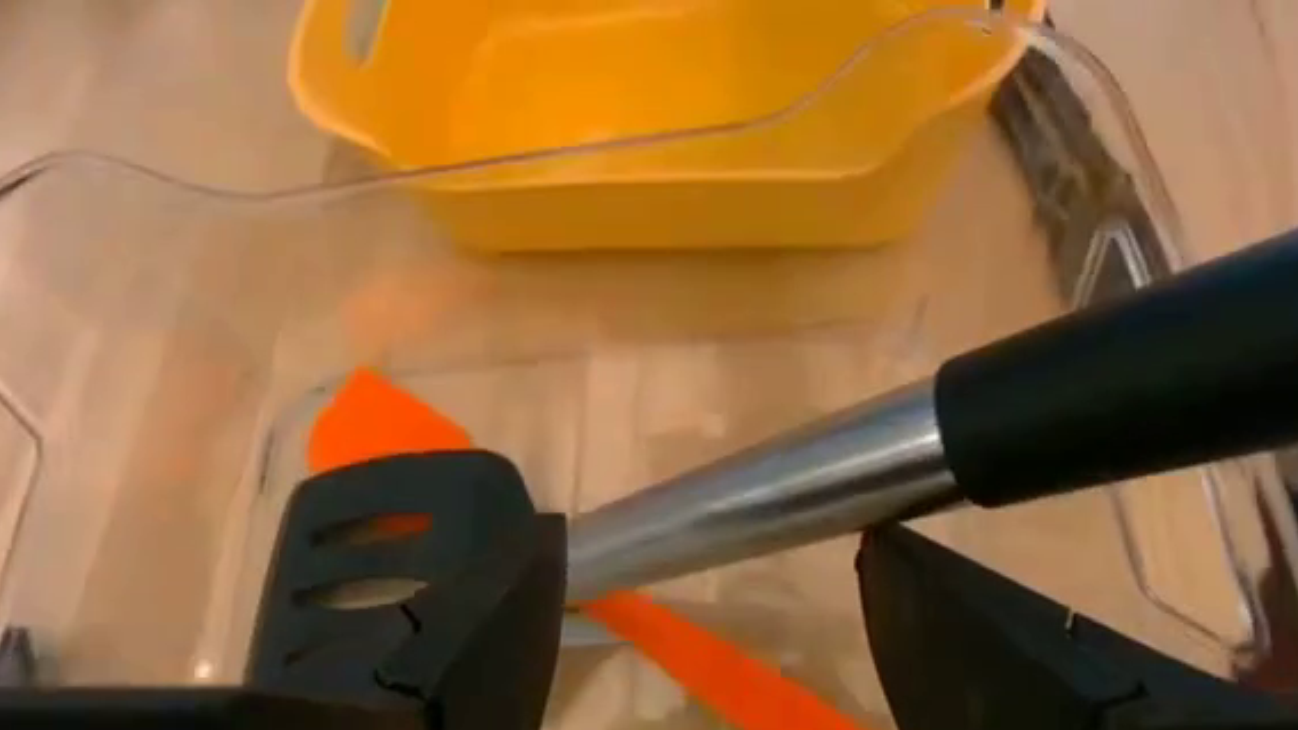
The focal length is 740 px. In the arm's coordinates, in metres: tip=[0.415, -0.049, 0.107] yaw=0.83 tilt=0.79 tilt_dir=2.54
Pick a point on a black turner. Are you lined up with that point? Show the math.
Black turner: pixel (397, 538)
Where the gripper would land, going straight down: (710, 553)
Gap right in the picture: about -0.097 m
Gap up in the picture: about 0.031 m
Picture right, in the arm's axes = (cos(yaw), sin(yaw)) = (cos(0.83), sin(0.83)) = (0.675, 0.738)
Picture up, in the arm's axes = (-sin(yaw), cos(yaw)) = (-0.738, 0.675)
Move = gap right * picture right + gap up * picture up = -0.097 * (0.675, 0.738) + 0.031 * (-0.738, 0.675) = (-0.088, -0.051) m
New position = tip + move = (0.415, -0.049) + (-0.088, -0.051) = (0.327, -0.100) m
Distance to move = sqrt((-0.088)^2 + (-0.051)^2) = 0.102 m
Lined up (within 0.02 m)? 0.102 >= 0.02, so no
